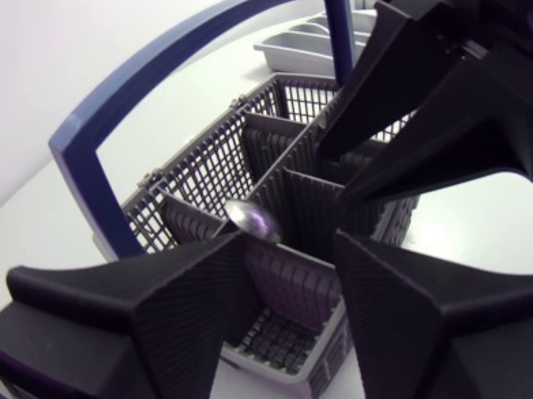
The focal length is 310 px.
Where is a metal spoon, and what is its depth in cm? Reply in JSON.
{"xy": [250, 214], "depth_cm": 15.8}
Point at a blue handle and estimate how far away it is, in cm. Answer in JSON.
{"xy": [113, 98], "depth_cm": 8.7}
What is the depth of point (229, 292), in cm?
9.2
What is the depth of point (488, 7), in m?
0.09
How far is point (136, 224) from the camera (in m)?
0.18
